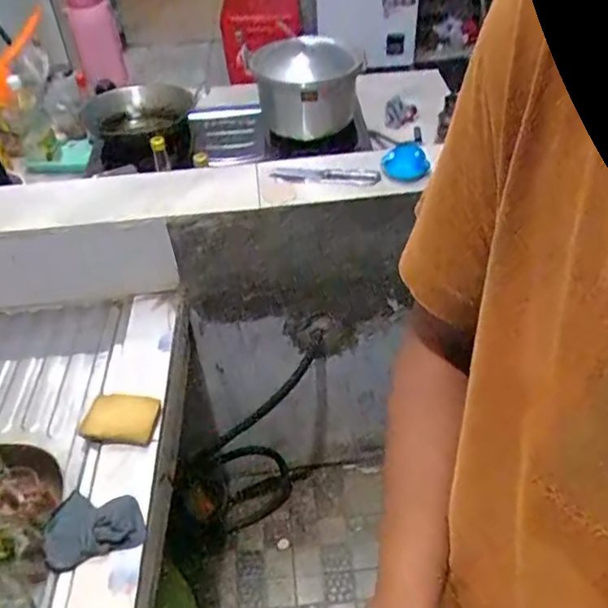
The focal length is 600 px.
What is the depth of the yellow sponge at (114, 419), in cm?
85.2
